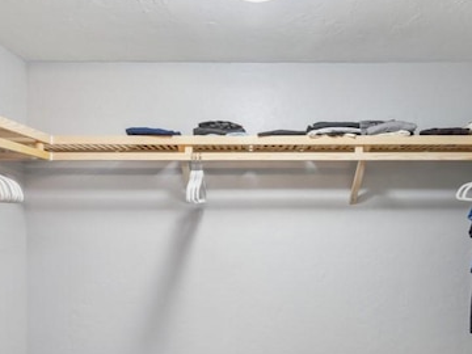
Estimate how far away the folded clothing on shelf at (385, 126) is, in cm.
190.5
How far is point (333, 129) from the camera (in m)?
1.91
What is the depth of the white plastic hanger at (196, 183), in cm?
187.8
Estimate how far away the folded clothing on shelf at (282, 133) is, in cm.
190.9
